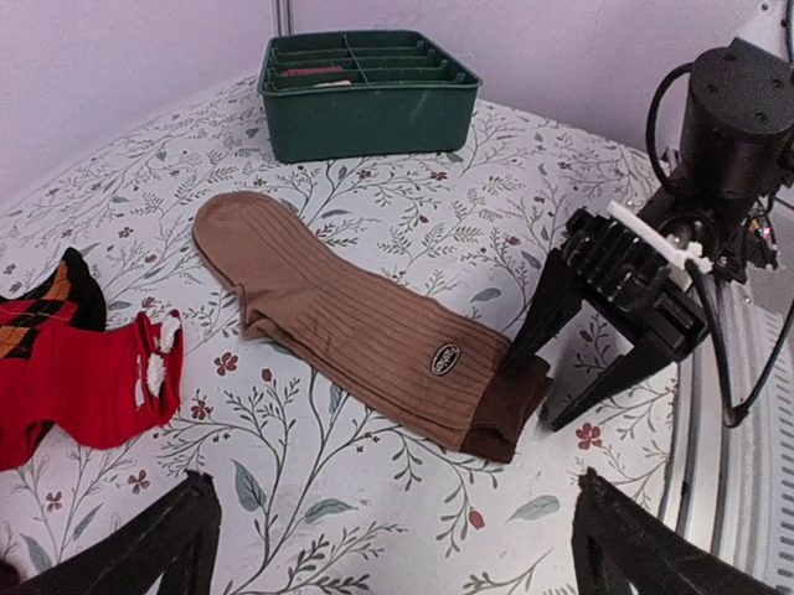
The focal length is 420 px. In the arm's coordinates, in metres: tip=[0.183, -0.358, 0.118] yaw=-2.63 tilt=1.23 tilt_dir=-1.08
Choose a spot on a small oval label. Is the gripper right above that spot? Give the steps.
Small oval label: at (448, 353)
Where the gripper would land: (383, 567)
Error right in the picture: about 0.038 m
Error up in the picture: about 0.122 m
Picture right, in the arm's axes = (cos(yaw), sin(yaw)) = (cos(-2.63), sin(-2.63)) = (-0.872, -0.490)
Picture up, in the arm's axes = (-sin(yaw), cos(yaw)) = (0.490, -0.872)
Move = error right * picture right + error up * picture up = 0.038 * (-0.872, -0.490) + 0.122 * (0.490, -0.872) = (0.027, -0.125) m
Target = tip + move = (0.183, -0.358) + (0.027, -0.125) = (0.210, -0.483) m
Distance to move = sqrt(0.027^2 + (-0.125)^2) = 0.128 m
Lined up (within 0.02 m)? 0.128 >= 0.02, so no
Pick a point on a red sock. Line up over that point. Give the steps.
Red sock: at (92, 383)
Where the gripper would land: (383, 567)
Error right in the picture: about -0.186 m
Error up in the picture: about 0.083 m
Picture right, in the arm's axes = (cos(yaw), sin(yaw)) = (cos(-2.63), sin(-2.63)) = (-0.872, -0.490)
Picture up, in the arm's axes = (-sin(yaw), cos(yaw)) = (0.490, -0.872)
Move = error right * picture right + error up * picture up = -0.186 * (-0.872, -0.490) + 0.083 * (0.490, -0.872) = (0.203, 0.019) m
Target = tip + move = (0.183, -0.358) + (0.203, 0.019) = (0.386, -0.339) m
Distance to move = sqrt(0.203^2 + 0.019^2) = 0.204 m
Lined up already (within 0.02 m)? 0.204 >= 0.02, so no
